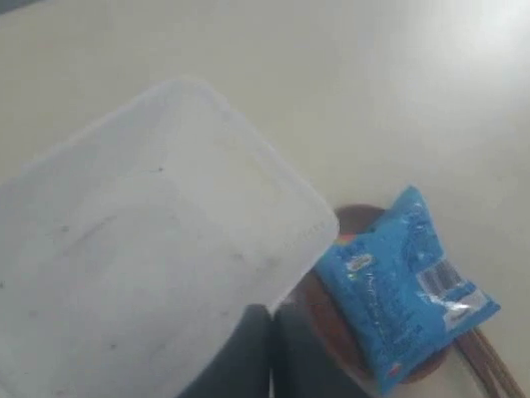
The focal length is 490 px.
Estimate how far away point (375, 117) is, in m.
0.507
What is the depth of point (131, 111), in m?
0.313
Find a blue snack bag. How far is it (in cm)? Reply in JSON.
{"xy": [403, 298], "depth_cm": 37.1}
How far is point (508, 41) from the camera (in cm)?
64.2
